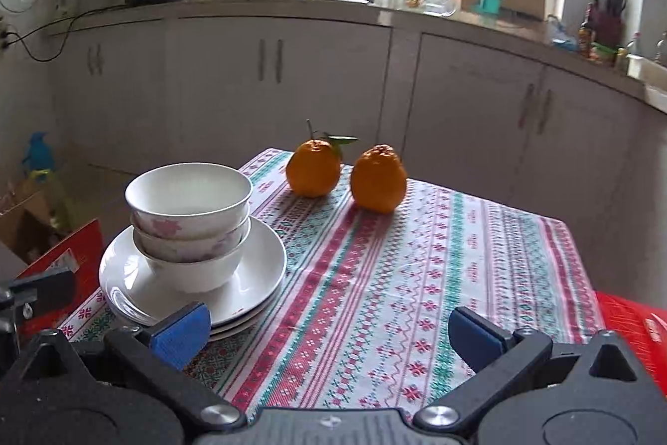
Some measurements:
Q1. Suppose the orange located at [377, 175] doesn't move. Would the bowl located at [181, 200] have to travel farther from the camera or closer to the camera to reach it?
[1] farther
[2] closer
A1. 1

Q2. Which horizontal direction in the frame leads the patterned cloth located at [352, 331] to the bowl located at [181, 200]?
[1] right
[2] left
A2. 2

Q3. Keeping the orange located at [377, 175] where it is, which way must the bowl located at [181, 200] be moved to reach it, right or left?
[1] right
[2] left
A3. 1

